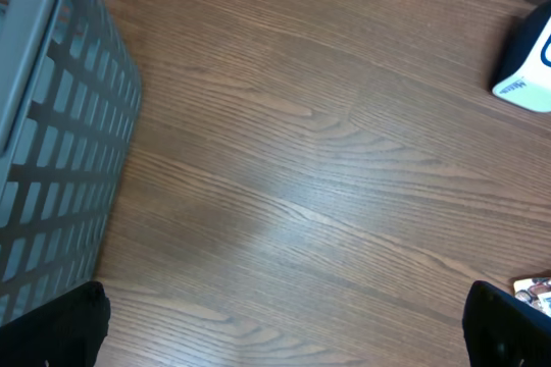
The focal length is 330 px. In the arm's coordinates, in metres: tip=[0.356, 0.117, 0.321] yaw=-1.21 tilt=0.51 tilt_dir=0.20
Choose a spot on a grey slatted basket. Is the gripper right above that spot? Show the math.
Grey slatted basket: pixel (36, 121)
Going straight down, the gripper lands at: (245, 222)
Error right in the picture ≈ -0.124 m
Error up in the picture ≈ 0.071 m
Picture right, in the arm's axes = (cos(yaw), sin(yaw)) = (cos(-1.21), sin(-1.21)) = (0.353, -0.936)
Picture up, in the arm's axes = (-sin(yaw), cos(yaw)) = (0.936, 0.353)
Move = error right × picture right + error up × picture up = -0.124 × (0.353, -0.936) + 0.071 × (0.936, 0.353) = (0.023, 0.141) m
Target = tip + move = (0.356, 0.117) + (0.023, 0.141) = (0.379, 0.258) m
Length of the move = √(0.023² + 0.141²) = 0.143 m
Lined up (within 0.02 m)? 0.143 ≥ 0.02, so no
